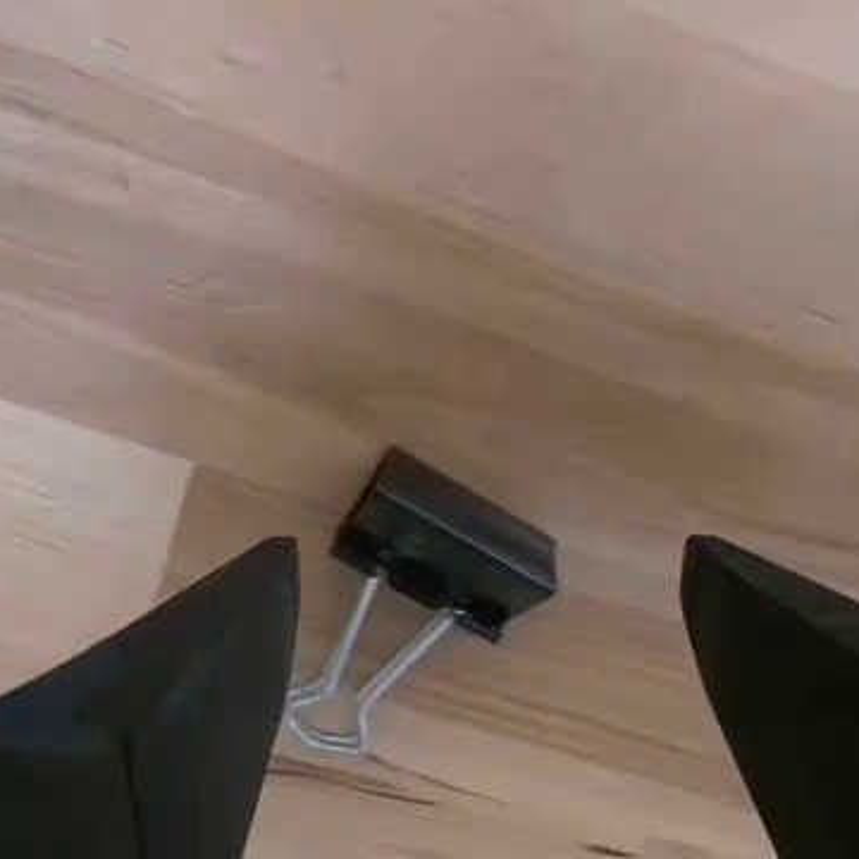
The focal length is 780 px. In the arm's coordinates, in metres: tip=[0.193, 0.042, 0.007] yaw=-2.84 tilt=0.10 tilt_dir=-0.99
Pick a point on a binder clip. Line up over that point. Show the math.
Binder clip: at (447, 554)
Spot straight below the gripper: (496, 510)
Gap right in the picture ≈ -0.008 m
Gap up in the picture ≈ -0.007 m
Picture right, in the arm's axes = (cos(yaw), sin(yaw)) = (cos(-2.84), sin(-2.84)) = (-0.955, -0.297)
Picture up, in the arm's axes = (-sin(yaw), cos(yaw)) = (0.297, -0.955)
Move = gap right × picture right + gap up × picture up = -0.008 × (-0.955, -0.297) + (-0.007) × (0.297, -0.955) = (0.006, 0.009) m
Goal = tip + move = (0.193, 0.042) + (0.006, 0.009) = (0.199, 0.051) m
Distance to move = √(0.006² + 0.009²) = 0.011 m
Lined up to begin with (within 0.02 m)? 0.011 < 0.02, so yes
